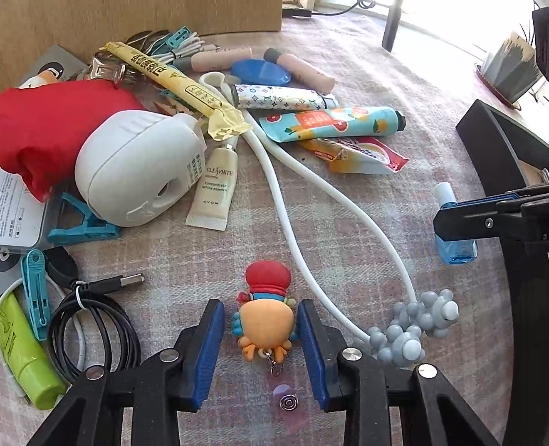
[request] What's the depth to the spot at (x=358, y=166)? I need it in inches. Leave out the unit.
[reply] 5.7
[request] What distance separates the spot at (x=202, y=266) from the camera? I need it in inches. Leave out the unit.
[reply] 5.2
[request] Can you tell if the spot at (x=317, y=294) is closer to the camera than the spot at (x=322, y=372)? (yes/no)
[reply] no
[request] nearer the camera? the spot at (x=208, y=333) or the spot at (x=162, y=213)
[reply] spot at (x=208, y=333)
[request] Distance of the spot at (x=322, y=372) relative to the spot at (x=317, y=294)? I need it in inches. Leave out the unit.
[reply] 2.2
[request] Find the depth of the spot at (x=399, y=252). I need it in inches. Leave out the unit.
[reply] 5.8
